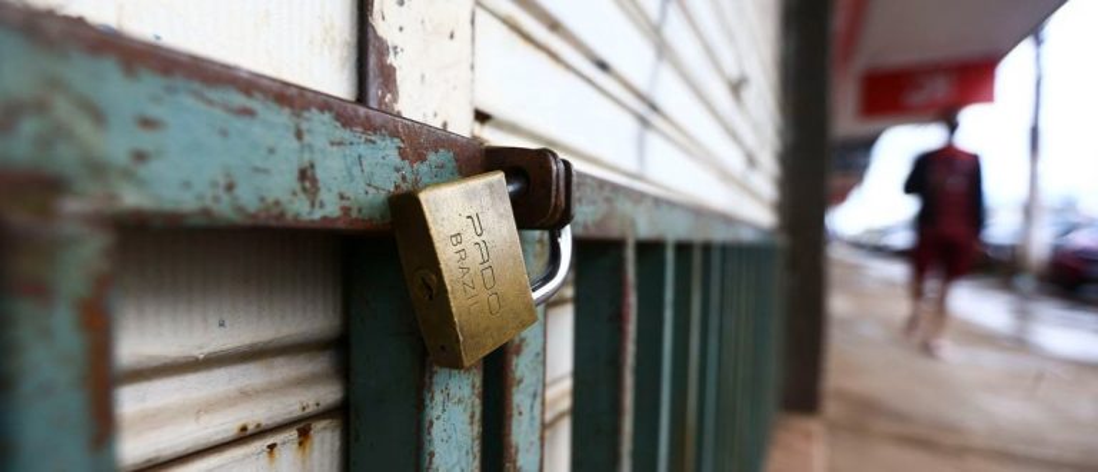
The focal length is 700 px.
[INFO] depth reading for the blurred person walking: 472 centimeters
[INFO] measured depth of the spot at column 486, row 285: 80 centimeters
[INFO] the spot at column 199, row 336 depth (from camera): 80 centimeters
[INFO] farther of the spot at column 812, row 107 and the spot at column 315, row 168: the spot at column 812, row 107
